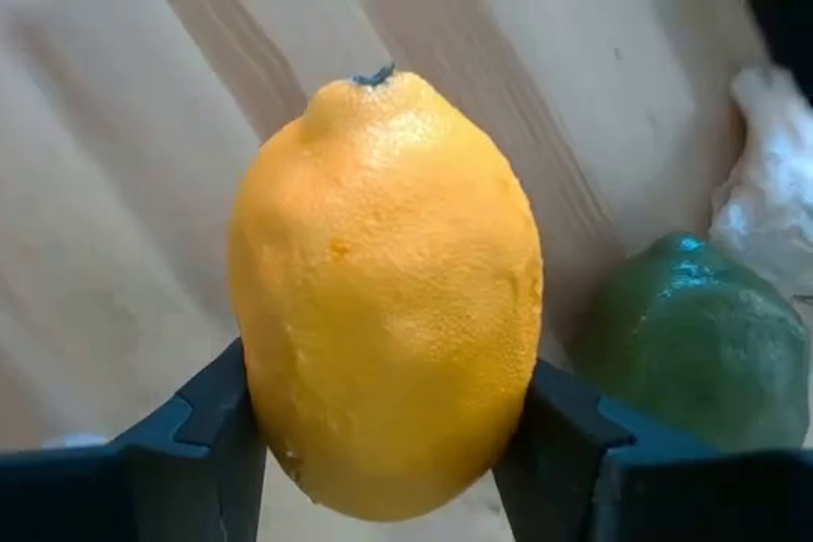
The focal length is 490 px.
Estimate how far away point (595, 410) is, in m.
0.07
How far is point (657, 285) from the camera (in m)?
0.14
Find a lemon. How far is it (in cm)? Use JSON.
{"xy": [386, 294], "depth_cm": 6.6}
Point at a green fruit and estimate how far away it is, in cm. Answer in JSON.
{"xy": [693, 339], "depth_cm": 12.8}
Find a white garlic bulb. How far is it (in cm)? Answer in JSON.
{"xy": [770, 151], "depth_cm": 14.2}
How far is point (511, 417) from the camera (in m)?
0.08
